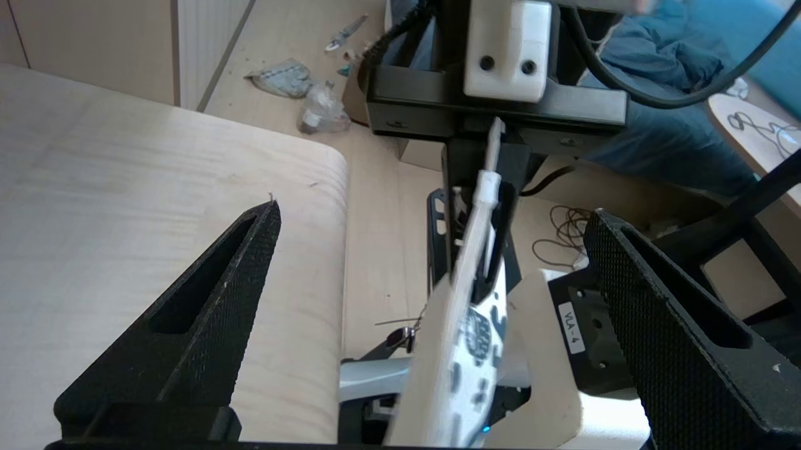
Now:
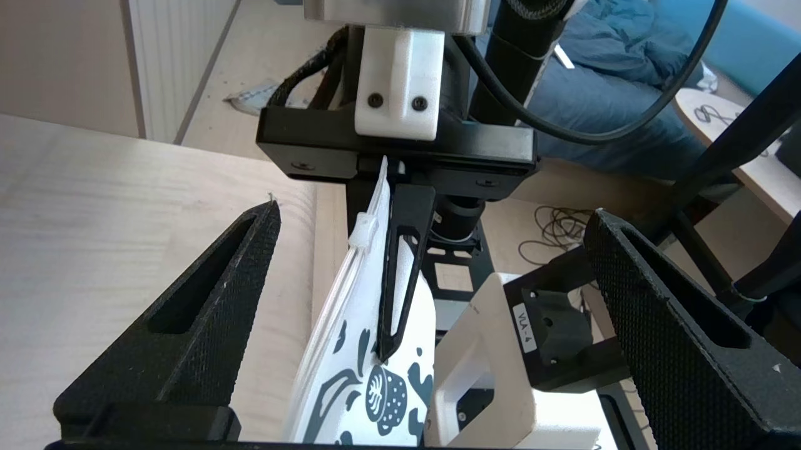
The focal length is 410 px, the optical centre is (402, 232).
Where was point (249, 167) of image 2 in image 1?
[284, 143]
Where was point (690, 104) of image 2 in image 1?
[723, 110]
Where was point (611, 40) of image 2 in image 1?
[642, 40]
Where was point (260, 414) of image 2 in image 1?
[293, 397]
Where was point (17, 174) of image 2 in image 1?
[53, 134]
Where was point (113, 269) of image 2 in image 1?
[147, 238]
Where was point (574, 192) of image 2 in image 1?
[592, 193]
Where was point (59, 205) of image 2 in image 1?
[94, 169]
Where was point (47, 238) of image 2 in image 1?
[81, 202]
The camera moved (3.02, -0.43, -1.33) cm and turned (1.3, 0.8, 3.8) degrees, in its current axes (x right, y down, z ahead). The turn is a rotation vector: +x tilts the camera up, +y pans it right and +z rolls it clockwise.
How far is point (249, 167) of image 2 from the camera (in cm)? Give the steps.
Same point in image 1: (284, 143)
Lens distortion: small
With the camera's turn undone = (284, 143) rotated by (-1.3, -0.8, -3.8) degrees = (273, 161)
Shift in x = 273 - 249 = 24 px
Pixels from centre = 273 - 402 = -129 px
Depth = (focal length * move right - pixels from centre * move ahead) / shift = (410 * 3.02 - (-129) * (-1.33)) / 24 = (1238.2 - 171.57) / 24 = 1066.63 / 24 = 44.4 cm
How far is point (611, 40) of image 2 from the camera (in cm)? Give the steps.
Same point in image 1: (642, 40)
Lens distortion: small
With the camera's turn undone = (642, 40) rotated by (-1.3, -0.8, -3.8) degrees = (619, 38)
Shift in x = 619 - 611 = 8 px, too small to triangulate
Depth ≈ 186.3 cm
